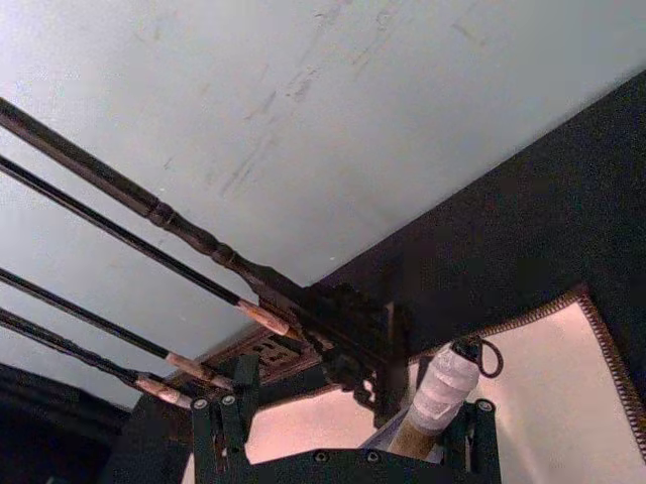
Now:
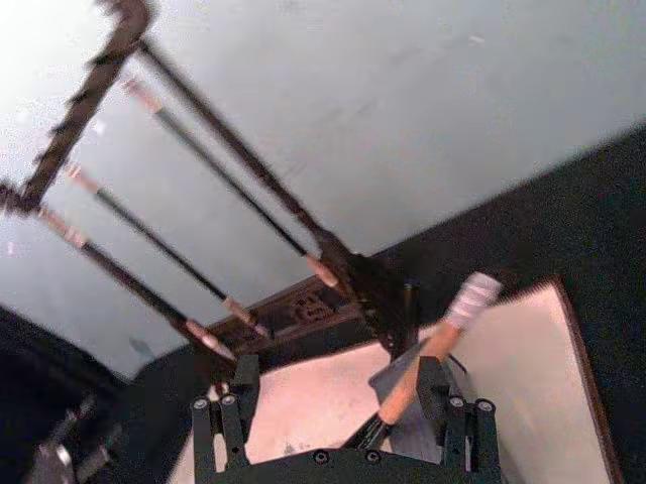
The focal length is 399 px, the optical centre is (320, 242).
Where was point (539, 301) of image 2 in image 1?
[561, 323]
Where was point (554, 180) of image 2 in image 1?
[558, 145]
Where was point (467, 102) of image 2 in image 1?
[431, 59]
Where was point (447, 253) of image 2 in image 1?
[435, 254]
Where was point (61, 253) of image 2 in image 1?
[18, 300]
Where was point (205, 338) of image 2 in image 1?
[163, 393]
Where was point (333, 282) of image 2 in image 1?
[282, 330]
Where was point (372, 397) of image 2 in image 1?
hidden
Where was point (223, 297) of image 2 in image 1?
[163, 354]
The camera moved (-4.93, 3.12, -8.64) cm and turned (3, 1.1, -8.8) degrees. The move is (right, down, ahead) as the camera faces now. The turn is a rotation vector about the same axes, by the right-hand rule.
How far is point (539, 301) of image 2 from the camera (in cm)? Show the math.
Same point in image 1: (561, 323)
Lens distortion: small
With the camera's turn undone = (561, 323) rotated by (-3, -1.1, 8.8) degrees = (537, 380)
Shift in y = 380 - 301 = 79 px
Pixels from centre = 380 - 242 = 138 px
Depth = (focal length * move down - pixels from centre * move ahead) / shift = (399 * 3.12 - 138 * (-8.64)) / 79 = (1244.88 - (-1192.32)) / 79 = 2437.2 / 79 = 30.9 cm
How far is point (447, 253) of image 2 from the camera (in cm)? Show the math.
Same point in image 1: (435, 254)
Lens distortion: small
With the camera's turn undone = (435, 254) rotated by (-3, -1.1, 8.8) degrees = (422, 292)
Shift in y = 292 - 253 = 39 px
Pixels from centre = 292 - 242 = 50 px
Depth = (focal length * move down - pixels from centre * move ahead) / shift = (399 * 3.12 - 50 * (-8.64)) / 39 = (1244.88 - (-432)) / 39 = 1676.88 / 39 = 43.0 cm
